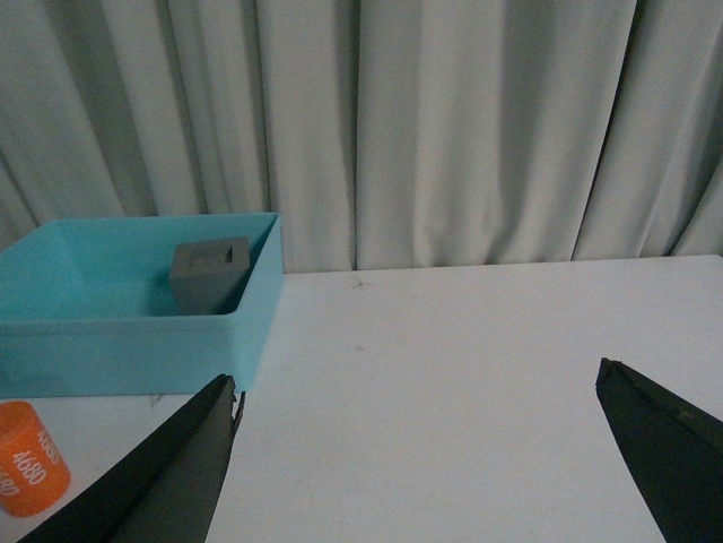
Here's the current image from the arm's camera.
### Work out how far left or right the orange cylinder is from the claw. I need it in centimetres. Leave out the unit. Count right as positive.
-25.9

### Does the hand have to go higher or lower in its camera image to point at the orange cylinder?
down

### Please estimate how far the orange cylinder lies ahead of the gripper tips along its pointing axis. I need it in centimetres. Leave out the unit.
14.4

